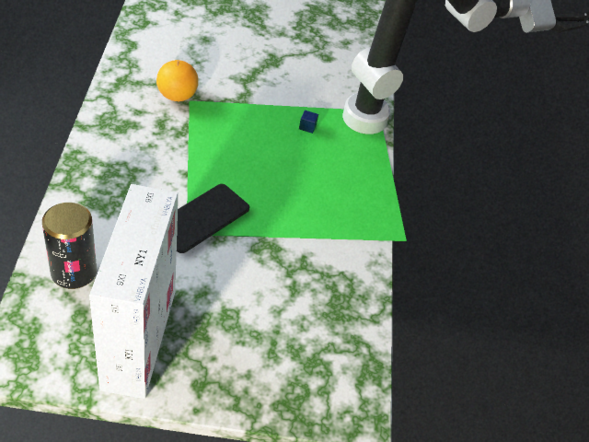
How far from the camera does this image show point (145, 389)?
102.9 centimetres

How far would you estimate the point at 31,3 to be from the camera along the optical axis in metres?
2.563

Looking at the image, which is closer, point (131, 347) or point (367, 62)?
point (131, 347)

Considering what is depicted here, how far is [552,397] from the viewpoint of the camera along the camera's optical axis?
72.59 inches

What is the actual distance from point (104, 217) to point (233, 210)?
202 mm

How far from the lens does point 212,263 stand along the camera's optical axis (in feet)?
3.937

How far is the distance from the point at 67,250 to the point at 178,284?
0.583ft

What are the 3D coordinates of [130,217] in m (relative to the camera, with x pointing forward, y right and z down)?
(0.955, -0.200, -0.004)

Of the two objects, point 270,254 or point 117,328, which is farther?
point 270,254

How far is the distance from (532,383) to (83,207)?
1225 millimetres

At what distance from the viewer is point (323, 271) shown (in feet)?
4.000

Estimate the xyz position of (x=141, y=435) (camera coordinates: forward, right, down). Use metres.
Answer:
(1.649, -0.322, 0.449)

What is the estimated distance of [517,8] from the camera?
56.80 inches

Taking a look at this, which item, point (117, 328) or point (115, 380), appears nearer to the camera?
point (117, 328)

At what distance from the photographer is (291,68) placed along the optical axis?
1.537 metres

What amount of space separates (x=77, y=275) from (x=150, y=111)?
402mm

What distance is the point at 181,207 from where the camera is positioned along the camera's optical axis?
1.252m

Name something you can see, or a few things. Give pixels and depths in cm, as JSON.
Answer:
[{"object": "can", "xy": [70, 245], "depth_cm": 105.8}, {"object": "phone", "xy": [207, 215], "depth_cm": 124.8}, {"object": "block", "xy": [308, 122], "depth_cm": 140.1}, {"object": "box", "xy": [135, 291], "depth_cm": 88.6}]
